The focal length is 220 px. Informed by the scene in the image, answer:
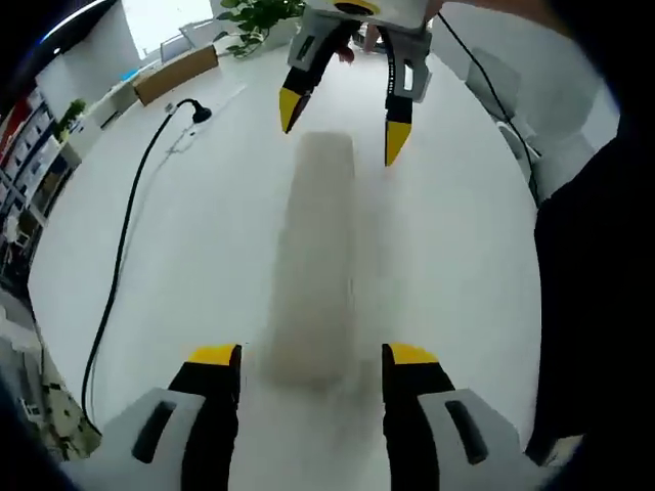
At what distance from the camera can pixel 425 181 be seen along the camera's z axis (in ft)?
0.720

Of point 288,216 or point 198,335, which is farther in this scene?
point 288,216

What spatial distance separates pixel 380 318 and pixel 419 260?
64 mm

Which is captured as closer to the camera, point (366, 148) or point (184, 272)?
point (184, 272)

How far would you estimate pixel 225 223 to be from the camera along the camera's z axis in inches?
7.77

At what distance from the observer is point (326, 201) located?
0.207 m

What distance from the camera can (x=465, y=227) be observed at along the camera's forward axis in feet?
0.635

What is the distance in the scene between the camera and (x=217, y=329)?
15.4 centimetres

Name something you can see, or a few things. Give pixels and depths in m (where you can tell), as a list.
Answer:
- leafy green plant (258, 15)
- cutlery case (312, 256): 0.182 m
- cardboard box (177, 73)

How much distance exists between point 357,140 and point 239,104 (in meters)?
0.233

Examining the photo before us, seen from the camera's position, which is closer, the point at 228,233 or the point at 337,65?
the point at 228,233

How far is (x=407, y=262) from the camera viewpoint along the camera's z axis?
178 millimetres

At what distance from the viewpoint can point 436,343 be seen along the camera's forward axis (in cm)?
14.7

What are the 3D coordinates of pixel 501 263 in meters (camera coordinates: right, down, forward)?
(0.200, 0.018, 0.175)

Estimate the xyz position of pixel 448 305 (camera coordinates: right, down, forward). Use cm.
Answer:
(11.2, 5.0, 16.0)

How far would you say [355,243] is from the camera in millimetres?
186

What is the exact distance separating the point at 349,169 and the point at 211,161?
17.6 centimetres

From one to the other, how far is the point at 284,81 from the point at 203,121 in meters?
0.190
